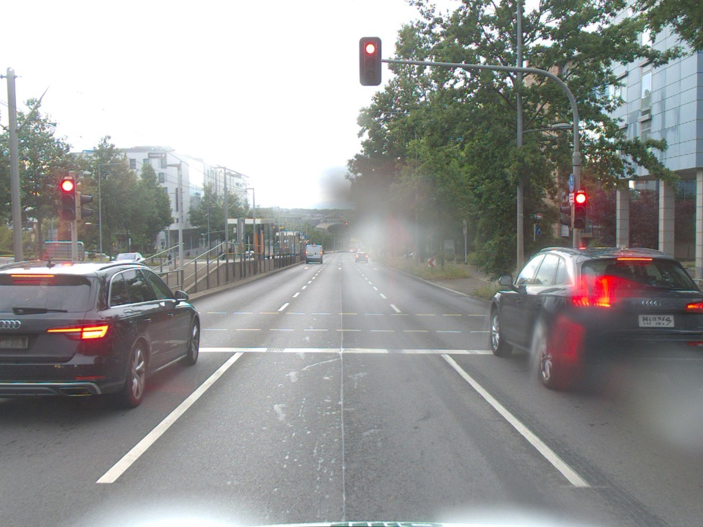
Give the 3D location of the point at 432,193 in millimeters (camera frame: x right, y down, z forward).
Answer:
(5042, -4174, 44196)

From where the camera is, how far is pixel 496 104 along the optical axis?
26411mm

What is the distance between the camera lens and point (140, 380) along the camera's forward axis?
729 cm

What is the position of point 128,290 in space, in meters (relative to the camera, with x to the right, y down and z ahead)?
(-2.35, 0.27, 7.47)

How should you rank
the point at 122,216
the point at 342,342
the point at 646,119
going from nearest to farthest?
the point at 342,342 < the point at 646,119 < the point at 122,216

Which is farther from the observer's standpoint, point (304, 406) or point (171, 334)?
point (171, 334)

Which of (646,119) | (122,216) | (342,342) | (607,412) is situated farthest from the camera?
(122,216)

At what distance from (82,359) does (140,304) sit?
1285 millimetres

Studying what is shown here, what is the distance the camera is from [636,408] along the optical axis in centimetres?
737

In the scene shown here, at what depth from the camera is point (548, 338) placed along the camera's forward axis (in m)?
8.74

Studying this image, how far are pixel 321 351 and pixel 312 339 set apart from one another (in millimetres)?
1568

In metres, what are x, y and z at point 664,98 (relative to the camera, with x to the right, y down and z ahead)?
(18.62, -9.37, 42.22)

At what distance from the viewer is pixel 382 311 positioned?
19469mm

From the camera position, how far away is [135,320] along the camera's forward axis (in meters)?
7.04

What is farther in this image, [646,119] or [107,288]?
[646,119]

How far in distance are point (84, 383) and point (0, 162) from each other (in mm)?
47487

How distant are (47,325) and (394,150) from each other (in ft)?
156

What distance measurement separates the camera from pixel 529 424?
21.6ft

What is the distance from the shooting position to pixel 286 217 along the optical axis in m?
70.1

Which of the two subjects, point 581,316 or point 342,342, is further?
point 342,342

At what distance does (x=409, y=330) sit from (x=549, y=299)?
7.02 metres

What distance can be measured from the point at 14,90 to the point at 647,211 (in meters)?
51.1

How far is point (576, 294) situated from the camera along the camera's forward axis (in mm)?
7955
